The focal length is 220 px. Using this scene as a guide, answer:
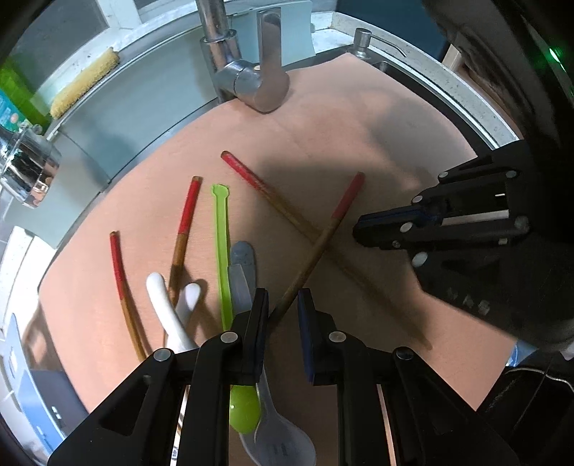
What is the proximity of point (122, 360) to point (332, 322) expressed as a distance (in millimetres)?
169

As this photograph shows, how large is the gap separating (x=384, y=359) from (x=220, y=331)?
0.335ft

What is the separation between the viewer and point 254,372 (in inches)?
2.62

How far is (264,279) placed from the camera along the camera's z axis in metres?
0.140

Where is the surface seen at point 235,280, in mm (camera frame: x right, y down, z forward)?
(-30, 27, 135)

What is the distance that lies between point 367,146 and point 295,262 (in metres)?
0.118

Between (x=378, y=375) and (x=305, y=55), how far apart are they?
38.9cm

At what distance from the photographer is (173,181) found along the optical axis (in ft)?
0.537

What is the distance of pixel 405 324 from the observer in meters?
0.128

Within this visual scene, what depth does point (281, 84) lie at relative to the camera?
15.6cm

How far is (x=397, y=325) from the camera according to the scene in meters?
0.128

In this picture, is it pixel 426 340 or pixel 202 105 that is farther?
pixel 202 105

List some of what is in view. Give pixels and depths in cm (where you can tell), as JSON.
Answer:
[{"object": "yellow sponge", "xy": [82, 86]}, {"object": "shiny metal cup", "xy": [28, 167]}, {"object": "tan mat", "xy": [358, 125], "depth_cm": 17.7}, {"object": "green spoon", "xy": [221, 251], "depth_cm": 14.4}, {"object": "steel faucet", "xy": [250, 82], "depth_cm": 14.7}, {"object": "grey spoon", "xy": [244, 264], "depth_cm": 14.0}]

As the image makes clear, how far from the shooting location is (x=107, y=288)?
0.140 m

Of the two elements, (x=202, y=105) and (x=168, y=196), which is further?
(x=202, y=105)

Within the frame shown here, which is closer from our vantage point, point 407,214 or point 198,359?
point 198,359

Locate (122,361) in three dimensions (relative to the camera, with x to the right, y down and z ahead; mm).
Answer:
(-131, 101, 123)

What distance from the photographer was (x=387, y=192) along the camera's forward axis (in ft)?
0.513
